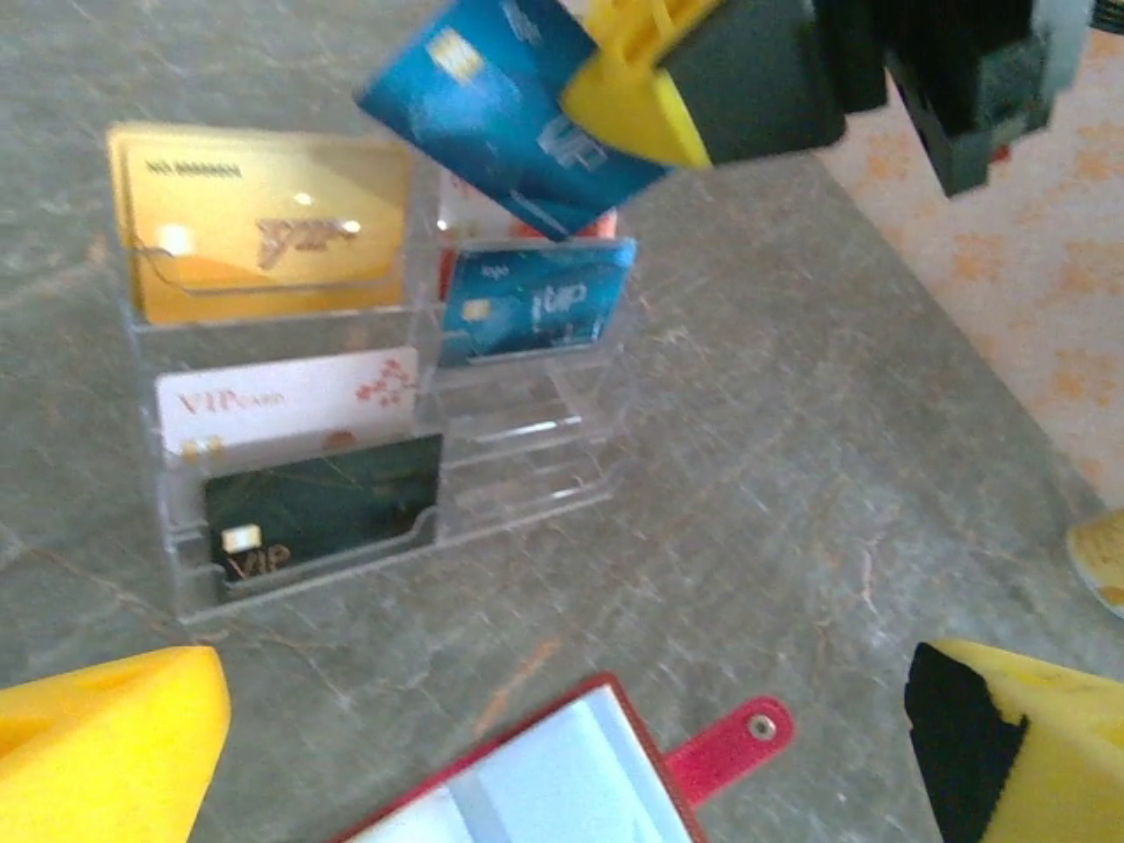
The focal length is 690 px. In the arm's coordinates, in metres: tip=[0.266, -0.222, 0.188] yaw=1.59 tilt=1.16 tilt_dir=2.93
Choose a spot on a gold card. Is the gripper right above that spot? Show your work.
Gold card: at (266, 230)
Spot straight below the gripper: (318, 834)
Gap right in the picture ≈ -0.066 m
Gap up in the picture ≈ 0.155 m
Picture right, in the arm's axes = (cos(yaw), sin(yaw)) = (cos(1.59), sin(1.59)) = (-0.019, 1.000)
Picture up, in the arm's axes = (-sin(yaw), cos(yaw)) = (-1.000, -0.019)
Move = gap right · picture right + gap up · picture up = -0.066 · (-0.019, 1.000) + 0.155 · (-1.000, -0.019) = (-0.154, -0.069) m
Goal = tip + move = (0.266, -0.222) + (-0.154, -0.069) = (0.112, -0.291) m
Length of the move = √((-0.154)² + (-0.069)²) = 0.169 m
Lined up (within 0.02 m)? 0.169 ≥ 0.02, so no
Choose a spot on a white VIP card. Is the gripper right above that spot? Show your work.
White VIP card: at (290, 401)
Spot straight below the gripper: (318, 834)
Gap right in the picture ≈ -0.045 m
Gap up in the picture ≈ 0.118 m
Picture right, in the arm's axes = (cos(yaw), sin(yaw)) = (cos(1.59), sin(1.59)) = (-0.019, 1.000)
Picture up, in the arm's axes = (-sin(yaw), cos(yaw)) = (-1.000, -0.019)
Move = gap right · picture right + gap up · picture up = -0.045 · (-0.019, 1.000) + 0.118 · (-1.000, -0.019) = (-0.117, -0.047) m
Goal = tip + move = (0.266, -0.222) + (-0.117, -0.047) = (0.149, -0.269) m
Length of the move = √((-0.117)² + (-0.047)²) = 0.126 m
Lined up (within 0.02 m)? 0.126 ≥ 0.02, so no
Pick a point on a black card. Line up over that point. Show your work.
Black card: at (325, 506)
Spot straight below the gripper: (318, 834)
Gap right in the picture ≈ -0.023 m
Gap up in the picture ≈ 0.098 m
Picture right, in the arm's axes = (cos(yaw), sin(yaw)) = (cos(1.59), sin(1.59)) = (-0.019, 1.000)
Picture up, in the arm's axes = (-sin(yaw), cos(yaw)) = (-1.000, -0.019)
Move = gap right · picture right + gap up · picture up = -0.023 · (-0.019, 1.000) + 0.098 · (-1.000, -0.019) = (-0.098, -0.025) m
Goal = tip + move = (0.266, -0.222) + (-0.098, -0.025) = (0.168, -0.247) m
Length of the move = √((-0.098)² + (-0.025)²) = 0.101 m
Lined up already (within 0.02 m)? 0.101 ≥ 0.02, so no
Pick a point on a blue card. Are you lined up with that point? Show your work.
Blue card: at (501, 106)
Spot straight below the gripper: (318, 834)
Gap right in the picture ≈ -0.015 m (as if seen from straight overhead; perspective puts the point's pixel right of the landing spot)
Gap up in the picture ≈ 0.146 m
Picture right, in the arm's axes = (cos(yaw), sin(yaw)) = (cos(1.59), sin(1.59)) = (-0.019, 1.000)
Picture up, in the arm's axes = (-sin(yaw), cos(yaw)) = (-1.000, -0.019)
Move = gap right · picture right + gap up · picture up = -0.015 · (-0.019, 1.000) + 0.146 · (-1.000, -0.019) = (-0.146, -0.018) m
Goal = tip + move = (0.266, -0.222) + (-0.146, -0.018) = (0.120, -0.240) m
Length of the move = √((-0.146)² + (-0.018)²) = 0.147 m
Lined up (within 0.02 m)? 0.147 ≥ 0.02, so no
